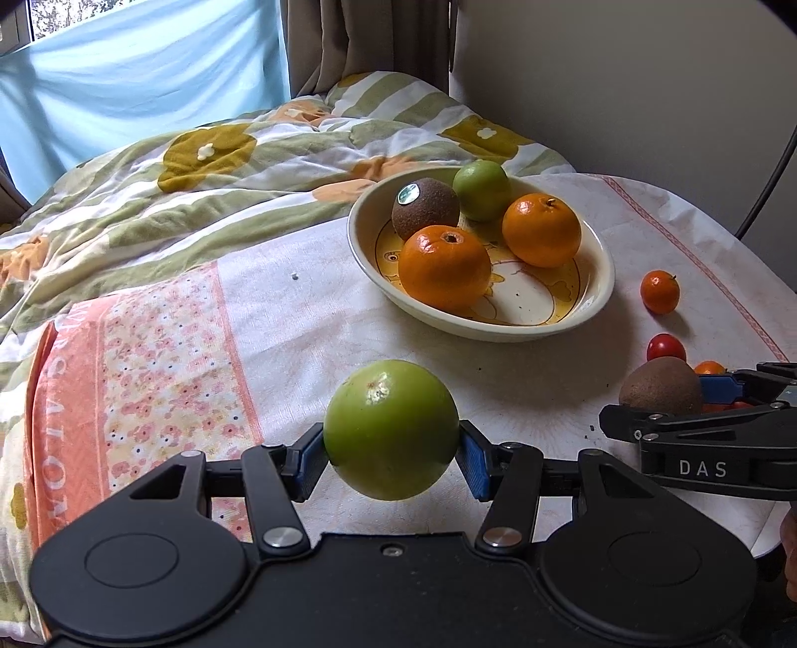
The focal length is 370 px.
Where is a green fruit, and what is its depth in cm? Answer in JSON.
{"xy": [391, 421], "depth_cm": 11.3}
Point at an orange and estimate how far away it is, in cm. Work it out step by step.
Position in the image: (444, 264)
Endpoints: (401, 251), (489, 283)
Size in pixels = sqrt((489 - 401)**2 + (283 - 251)**2) = 94 px
True size ~ 5.6 cm
Depth = focal length * true size / size in pixels = 370 * 5.6 / 94 = 22.0 cm
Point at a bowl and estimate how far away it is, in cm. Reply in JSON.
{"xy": [527, 302], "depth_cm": 24.5}
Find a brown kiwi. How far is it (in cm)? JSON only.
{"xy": [427, 201], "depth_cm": 24.9}
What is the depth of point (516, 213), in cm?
24.5
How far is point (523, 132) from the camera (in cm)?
101.9
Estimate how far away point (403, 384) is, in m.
0.12
